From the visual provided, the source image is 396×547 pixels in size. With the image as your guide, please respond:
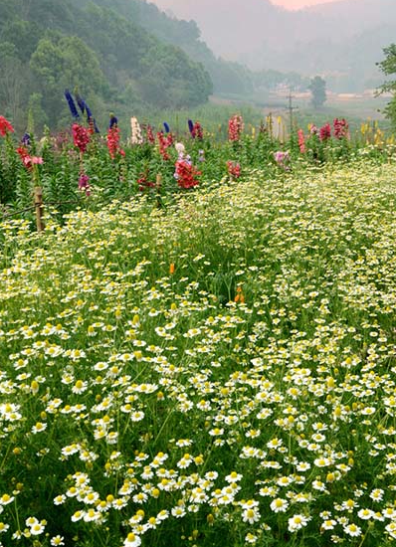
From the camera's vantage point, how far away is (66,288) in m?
4.75

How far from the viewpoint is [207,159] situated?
41.0 feet

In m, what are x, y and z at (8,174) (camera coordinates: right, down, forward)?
(-3.60, -1.88, 9.38)

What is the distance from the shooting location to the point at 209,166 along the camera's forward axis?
11.3 m

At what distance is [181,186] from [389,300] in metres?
5.74

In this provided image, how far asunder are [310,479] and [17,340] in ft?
7.61

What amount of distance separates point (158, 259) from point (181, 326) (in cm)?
202

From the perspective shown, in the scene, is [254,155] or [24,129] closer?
[254,155]

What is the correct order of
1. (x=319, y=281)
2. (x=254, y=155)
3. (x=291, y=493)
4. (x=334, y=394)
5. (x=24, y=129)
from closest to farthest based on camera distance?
(x=291, y=493)
(x=334, y=394)
(x=319, y=281)
(x=254, y=155)
(x=24, y=129)

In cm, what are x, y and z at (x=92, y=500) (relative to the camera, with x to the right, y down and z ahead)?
(-46, 99, 217)

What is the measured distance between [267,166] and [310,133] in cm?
413

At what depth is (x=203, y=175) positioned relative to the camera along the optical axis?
11.1 meters

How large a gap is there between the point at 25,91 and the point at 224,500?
7219 centimetres

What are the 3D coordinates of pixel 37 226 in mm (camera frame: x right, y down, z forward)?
(-2352, -693, 7254)

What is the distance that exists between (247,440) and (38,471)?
1165 millimetres

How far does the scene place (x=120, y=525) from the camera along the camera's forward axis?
252cm

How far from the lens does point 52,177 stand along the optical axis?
9009 mm

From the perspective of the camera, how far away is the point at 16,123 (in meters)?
60.6

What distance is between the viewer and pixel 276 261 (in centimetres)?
581

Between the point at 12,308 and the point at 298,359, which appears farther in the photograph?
the point at 12,308

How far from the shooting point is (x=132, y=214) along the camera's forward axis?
8.00m

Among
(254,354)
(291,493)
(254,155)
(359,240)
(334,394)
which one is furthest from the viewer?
(254,155)

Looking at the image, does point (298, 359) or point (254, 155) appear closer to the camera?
point (298, 359)
